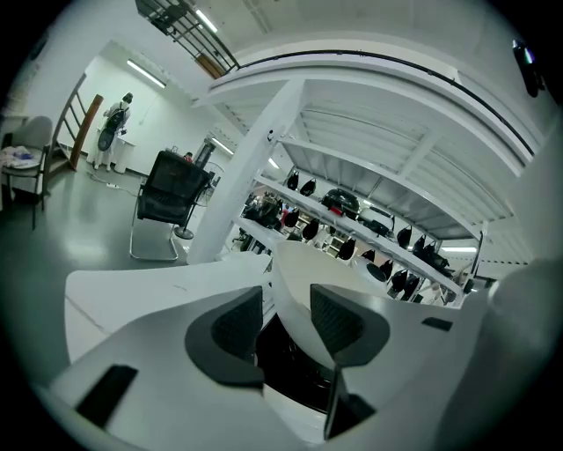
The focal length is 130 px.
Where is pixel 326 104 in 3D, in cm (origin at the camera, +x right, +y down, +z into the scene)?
(64.4, -173.0, 148.9)

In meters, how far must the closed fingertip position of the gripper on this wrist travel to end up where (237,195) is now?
1.21

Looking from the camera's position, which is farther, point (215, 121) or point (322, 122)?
point (215, 121)

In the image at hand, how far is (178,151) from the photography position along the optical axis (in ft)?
10.27

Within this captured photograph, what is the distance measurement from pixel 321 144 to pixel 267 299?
307.4 centimetres

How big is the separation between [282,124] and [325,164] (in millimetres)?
602

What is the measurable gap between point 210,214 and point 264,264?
3.020 ft

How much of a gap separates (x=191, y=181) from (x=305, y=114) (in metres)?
2.14

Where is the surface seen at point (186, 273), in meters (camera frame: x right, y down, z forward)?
(-0.247, 0.130, 0.289)

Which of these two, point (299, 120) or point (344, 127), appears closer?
point (344, 127)

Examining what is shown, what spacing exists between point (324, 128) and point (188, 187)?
2.32m

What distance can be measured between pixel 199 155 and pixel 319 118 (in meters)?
6.79

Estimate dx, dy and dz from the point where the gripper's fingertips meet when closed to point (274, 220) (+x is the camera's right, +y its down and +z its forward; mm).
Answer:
(-104, -87, 1422)

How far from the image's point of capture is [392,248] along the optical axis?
69.5 centimetres

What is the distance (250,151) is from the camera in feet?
3.62

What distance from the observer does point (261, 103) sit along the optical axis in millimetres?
2064

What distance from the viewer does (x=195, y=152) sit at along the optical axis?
11.781ft

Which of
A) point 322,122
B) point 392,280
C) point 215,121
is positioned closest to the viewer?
point 392,280

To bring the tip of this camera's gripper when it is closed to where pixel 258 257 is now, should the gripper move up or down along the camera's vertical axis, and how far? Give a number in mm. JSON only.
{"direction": "down", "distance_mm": 111}

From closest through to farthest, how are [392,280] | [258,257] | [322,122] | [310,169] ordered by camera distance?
1. [258,257]
2. [392,280]
3. [310,169]
4. [322,122]

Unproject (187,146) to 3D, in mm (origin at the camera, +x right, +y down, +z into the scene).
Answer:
(-2952, -2405, 3295)

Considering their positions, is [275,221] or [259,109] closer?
[275,221]

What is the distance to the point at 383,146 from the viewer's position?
1611 millimetres

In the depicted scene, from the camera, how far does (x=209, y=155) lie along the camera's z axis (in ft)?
20.52

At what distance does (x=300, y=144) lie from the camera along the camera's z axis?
104.8 cm

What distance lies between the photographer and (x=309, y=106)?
5.518 ft

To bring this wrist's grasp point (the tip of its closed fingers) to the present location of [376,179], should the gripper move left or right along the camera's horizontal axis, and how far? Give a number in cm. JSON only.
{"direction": "right", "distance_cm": 77.9}
